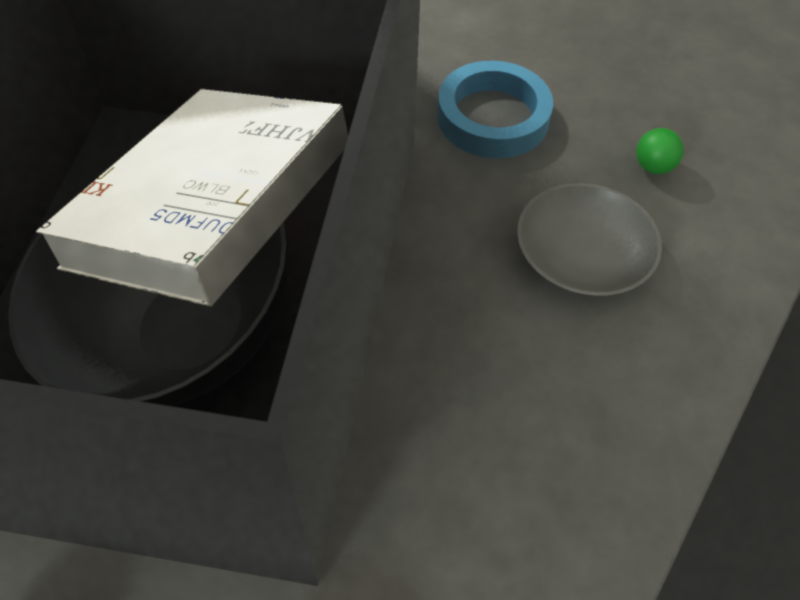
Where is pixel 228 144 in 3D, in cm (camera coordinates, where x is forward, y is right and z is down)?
(52.5, -11.3, -10.2)

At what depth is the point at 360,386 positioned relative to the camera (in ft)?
1.908

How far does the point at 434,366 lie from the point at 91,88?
1.328 feet

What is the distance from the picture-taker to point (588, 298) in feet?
2.081

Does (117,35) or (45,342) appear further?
(117,35)

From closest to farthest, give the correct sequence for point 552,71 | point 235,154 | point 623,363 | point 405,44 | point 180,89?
1. point 235,154
2. point 405,44
3. point 623,363
4. point 180,89
5. point 552,71

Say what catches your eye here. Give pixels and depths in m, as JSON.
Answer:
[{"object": "ball", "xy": [659, 151], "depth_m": 0.682}, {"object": "book", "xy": [198, 194], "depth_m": 0.485}]

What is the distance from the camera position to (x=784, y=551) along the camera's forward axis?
1252mm

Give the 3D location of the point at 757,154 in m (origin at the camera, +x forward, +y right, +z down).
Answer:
(0.728, 0.327, -0.133)

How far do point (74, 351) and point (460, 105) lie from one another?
0.411 meters

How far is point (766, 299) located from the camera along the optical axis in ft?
2.089

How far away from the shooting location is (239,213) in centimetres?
46.4

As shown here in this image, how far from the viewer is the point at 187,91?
0.711 m

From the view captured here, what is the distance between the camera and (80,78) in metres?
0.695

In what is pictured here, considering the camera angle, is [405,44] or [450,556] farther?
[405,44]

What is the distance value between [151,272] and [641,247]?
1.286 ft

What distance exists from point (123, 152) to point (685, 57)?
0.554 meters

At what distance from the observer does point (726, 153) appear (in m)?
0.728
